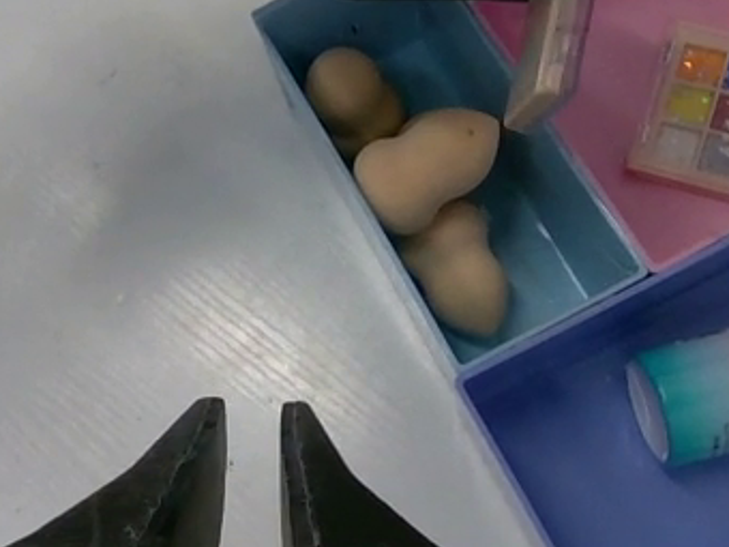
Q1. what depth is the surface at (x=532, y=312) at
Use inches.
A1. Roughly 14.4 in

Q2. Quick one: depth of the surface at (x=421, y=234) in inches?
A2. Roughly 13.4 in

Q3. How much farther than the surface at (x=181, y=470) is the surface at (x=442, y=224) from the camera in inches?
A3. Roughly 9.2 in

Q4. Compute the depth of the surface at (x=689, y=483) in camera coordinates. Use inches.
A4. Roughly 13.4 in

